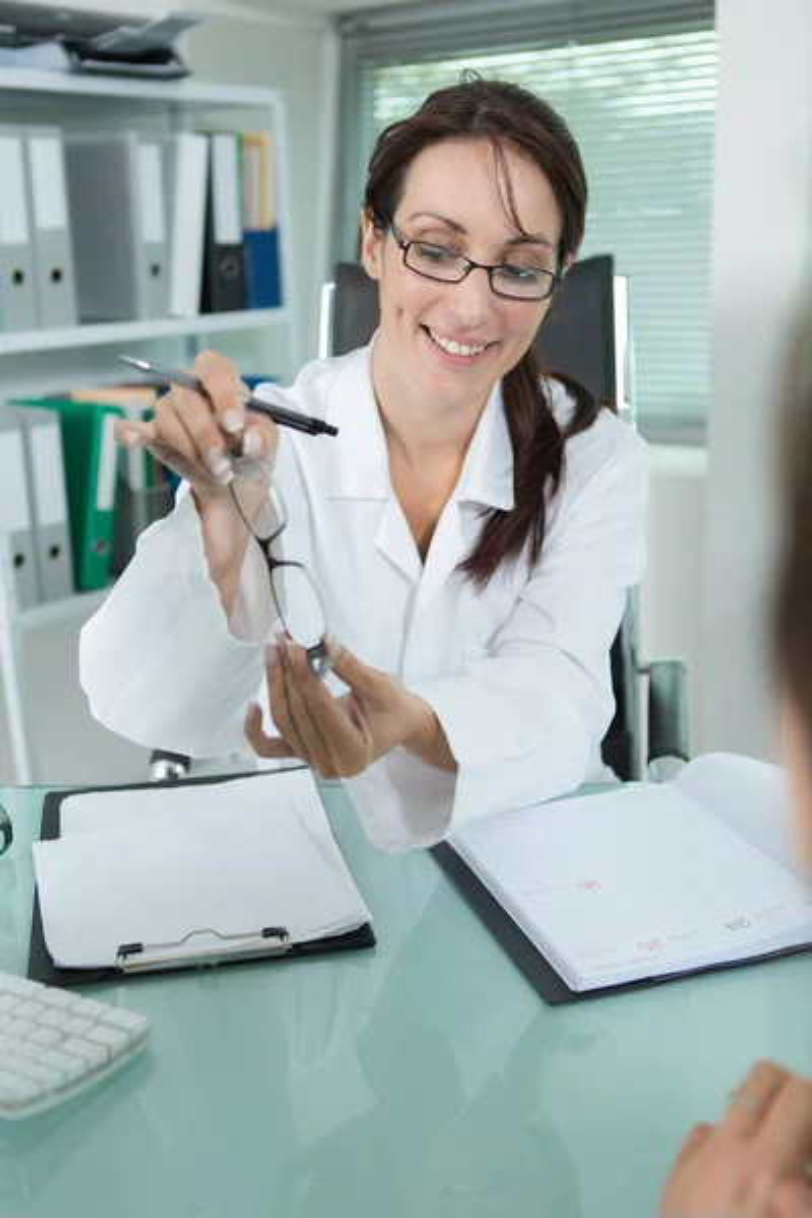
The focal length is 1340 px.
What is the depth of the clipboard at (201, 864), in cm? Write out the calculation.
Opposite edges: (28, 949), (370, 914)
Real size ~ 25.3 cm
Size in the image = sqrt((370 - 28)**2 + (949 - 914)**2) = 344 px
Depth = focal length * real size / size in the image = 1340 * 25.3 / 344 = 98.6 cm
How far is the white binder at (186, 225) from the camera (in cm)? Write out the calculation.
Opposite edges: (192, 132), (184, 318)
Real size ~ 35.7 cm
Size in the image = sqrt((192 - 184)**2 + (318 - 132)**2) = 186 px
Depth = focal length * real size / size in the image = 1340 * 35.7 / 186 = 257.2 cm
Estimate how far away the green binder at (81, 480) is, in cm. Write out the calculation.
Opposite edges: (42, 398), (105, 586)
Real size ~ 36.8 cm
Size in the image = sqrt((105 - 42)**2 + (586 - 398)**2) = 198 px
Depth = focal length * real size / size in the image = 1340 * 36.8 / 198 = 249.1 cm
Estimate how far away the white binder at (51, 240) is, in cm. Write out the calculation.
Opposite edges: (43, 130), (59, 327)
Real size ~ 34.5 cm
Size in the image = sqrt((59 - 43)**2 + (327 - 130)**2) = 198 px
Depth = focal length * real size / size in the image = 1340 * 34.5 / 198 = 233.5 cm
